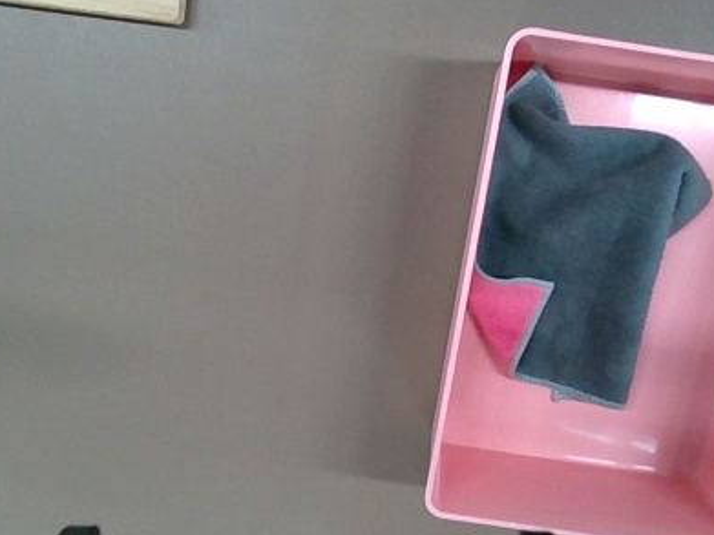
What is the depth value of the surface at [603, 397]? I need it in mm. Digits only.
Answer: 535
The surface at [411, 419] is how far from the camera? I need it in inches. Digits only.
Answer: 22.3
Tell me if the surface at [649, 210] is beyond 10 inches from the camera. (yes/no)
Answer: Yes
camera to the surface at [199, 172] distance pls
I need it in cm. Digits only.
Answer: 53.7
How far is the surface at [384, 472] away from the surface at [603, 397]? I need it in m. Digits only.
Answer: 0.184
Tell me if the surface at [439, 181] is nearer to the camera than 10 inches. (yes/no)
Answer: No
